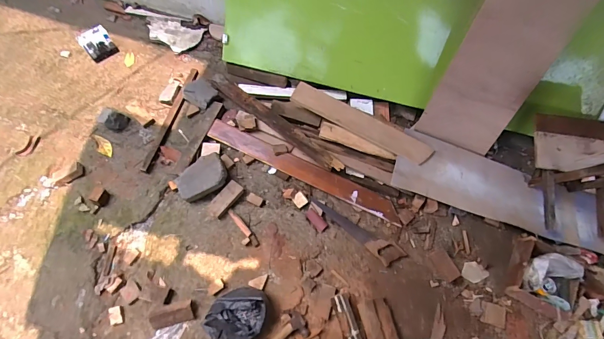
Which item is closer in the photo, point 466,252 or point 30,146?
point 466,252

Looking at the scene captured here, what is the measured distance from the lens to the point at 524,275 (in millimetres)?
1230

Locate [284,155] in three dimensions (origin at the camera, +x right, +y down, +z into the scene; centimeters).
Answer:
(-7.3, -5.8, 148.6)

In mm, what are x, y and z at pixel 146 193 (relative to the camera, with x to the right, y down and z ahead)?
(-644, 100, 1447)

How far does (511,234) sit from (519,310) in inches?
11.10

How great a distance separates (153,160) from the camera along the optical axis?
4.883 feet

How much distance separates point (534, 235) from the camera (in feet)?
4.430

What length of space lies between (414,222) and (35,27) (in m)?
2.059

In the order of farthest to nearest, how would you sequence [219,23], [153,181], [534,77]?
[219,23] > [153,181] > [534,77]

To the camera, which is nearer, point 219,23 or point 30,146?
point 30,146

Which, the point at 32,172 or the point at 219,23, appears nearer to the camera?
the point at 32,172

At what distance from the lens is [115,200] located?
56.50 inches

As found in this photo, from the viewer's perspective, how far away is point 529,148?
150.1 cm

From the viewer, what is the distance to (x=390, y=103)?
61.74 inches

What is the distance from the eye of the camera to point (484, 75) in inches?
52.72

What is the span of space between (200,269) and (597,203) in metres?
1.528

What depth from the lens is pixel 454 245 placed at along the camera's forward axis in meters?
1.380

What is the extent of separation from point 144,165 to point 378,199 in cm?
98.8

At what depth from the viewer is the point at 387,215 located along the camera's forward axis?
55.72 inches

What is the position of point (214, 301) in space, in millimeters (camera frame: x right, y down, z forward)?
(-321, 484, 1282)

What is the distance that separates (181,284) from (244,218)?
0.335 m

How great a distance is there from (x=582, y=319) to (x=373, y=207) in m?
0.819

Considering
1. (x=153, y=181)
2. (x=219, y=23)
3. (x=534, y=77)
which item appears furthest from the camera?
(x=219, y=23)
